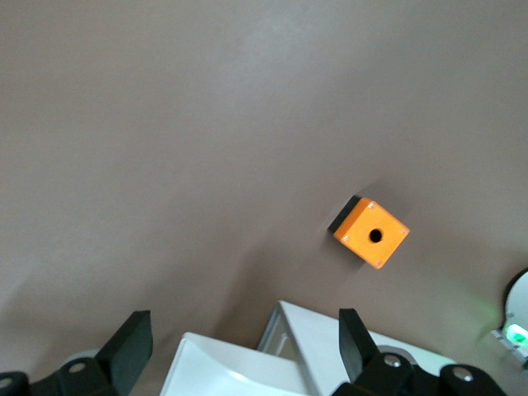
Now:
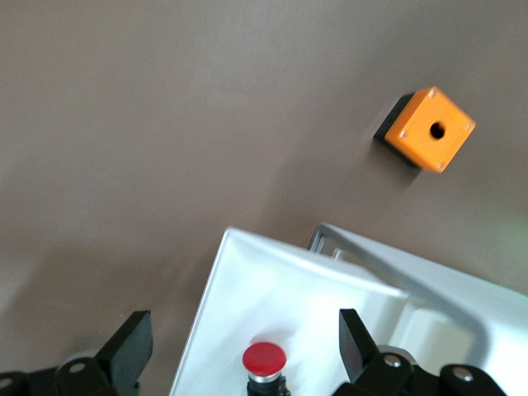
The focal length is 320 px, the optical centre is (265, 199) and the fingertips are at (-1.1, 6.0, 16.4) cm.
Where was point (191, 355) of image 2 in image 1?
out of view
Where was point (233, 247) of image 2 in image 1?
[188, 353]
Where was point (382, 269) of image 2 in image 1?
[305, 372]
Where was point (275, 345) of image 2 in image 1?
out of view
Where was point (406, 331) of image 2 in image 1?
out of view
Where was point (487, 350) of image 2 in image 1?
out of view
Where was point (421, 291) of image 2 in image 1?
out of view
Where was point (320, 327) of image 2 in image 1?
out of view
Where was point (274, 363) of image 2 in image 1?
out of view
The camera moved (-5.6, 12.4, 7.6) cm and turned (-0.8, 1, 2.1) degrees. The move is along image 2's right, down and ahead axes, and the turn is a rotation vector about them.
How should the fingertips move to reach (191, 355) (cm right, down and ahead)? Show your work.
In image 1: out of view, so can't triangulate
Depth by eye ≈ 27.8 cm
Right of the camera ≈ -6.5 cm
Down from the camera ≈ 13.7 cm
From the fingertips = (right, down, depth) - fingertips = (-6.5, 13.7, 27.8) - (-1.1, 6.0, 16.4) = (-5.4, 7.7, 11.4) cm
Between the fingers? no
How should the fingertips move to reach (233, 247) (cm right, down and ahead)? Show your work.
In image 1: (188, 353)
Lens distortion: small
With the camera's turn undone = (188, 353) rotated by (0.8, -1, -2.1) degrees = (188, 351)
Disparity in y = 351 - 247 = 104 px
Pixels from centre = 351 - 199 = 152 px
Depth = (focal length * move down - pixels from centre * move ahead) / disparity = (320 * 12.4 - 152 * 7.6) / 104 = (3968 - 1155.2) / 104 = 2812.8 / 104 = 27.0 cm
Right of the camera = (x - centre x) * depth / focal length = (233 - 265) * 27.0 / 320 = -2.7 cm
Down from the camera = (y - centre y) * depth / focal length = (247 - 199) * 27.0 / 320 = 4.0 cm
From the fingertips = (right, down, depth) - fingertips = (-2.7, 4.0, 27.0) - (-1.1, 6.0, 16.4) = (-1.6, -2.0, 10.6) cm
Between the fingers? no
